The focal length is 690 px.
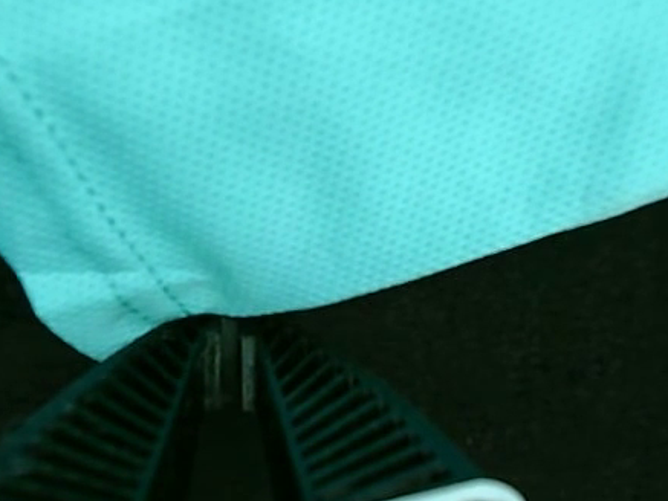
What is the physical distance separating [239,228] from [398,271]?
0.088ft

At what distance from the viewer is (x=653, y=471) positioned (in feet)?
0.50

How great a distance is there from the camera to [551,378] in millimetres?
140

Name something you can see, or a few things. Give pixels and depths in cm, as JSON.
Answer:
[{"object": "teal shirt", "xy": [356, 71], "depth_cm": 11.0}]

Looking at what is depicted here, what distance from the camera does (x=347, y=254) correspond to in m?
0.12

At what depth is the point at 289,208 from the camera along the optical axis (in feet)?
0.37

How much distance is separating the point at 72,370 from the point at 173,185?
4.6 cm

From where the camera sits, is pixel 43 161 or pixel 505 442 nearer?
pixel 43 161

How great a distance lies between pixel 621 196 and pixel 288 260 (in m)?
0.06

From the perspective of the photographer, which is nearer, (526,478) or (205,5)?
(205,5)

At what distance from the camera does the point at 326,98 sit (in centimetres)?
11.0

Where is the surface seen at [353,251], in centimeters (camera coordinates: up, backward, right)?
(0.0, -11.5, 0.3)

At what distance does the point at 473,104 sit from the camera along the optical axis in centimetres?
11.4

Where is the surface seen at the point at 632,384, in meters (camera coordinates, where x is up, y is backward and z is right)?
(-0.026, -0.142, 0.058)

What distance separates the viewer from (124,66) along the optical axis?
0.336 ft

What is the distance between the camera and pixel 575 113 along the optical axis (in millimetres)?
115

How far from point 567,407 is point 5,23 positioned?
12.3 cm
